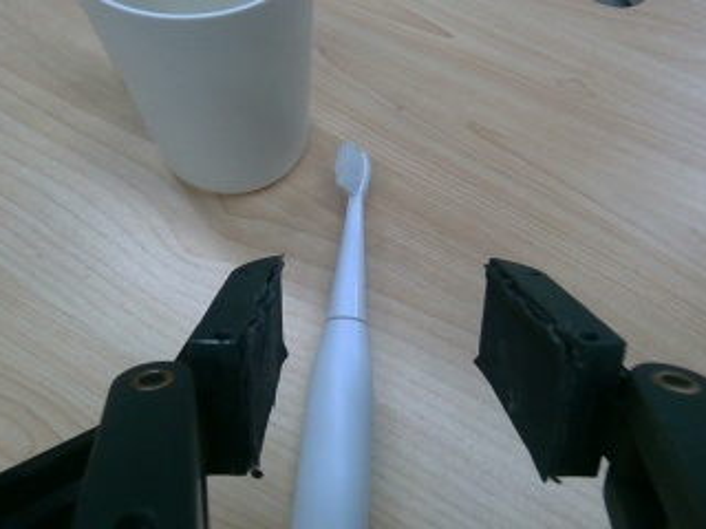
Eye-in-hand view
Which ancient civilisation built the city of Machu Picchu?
Machu Picchu was built by the Inca civilisation.
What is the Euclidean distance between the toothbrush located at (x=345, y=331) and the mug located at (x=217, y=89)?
roughly 9.7cm
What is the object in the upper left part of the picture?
It is a plain, light-coloured cup.
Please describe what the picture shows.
The picture shows a white toothbrush lying on a light wood-grain surface near a pale cup, with two black gripper fingers in the foreground.
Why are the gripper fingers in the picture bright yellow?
The gripper fingers are not bright yellow; they are black.
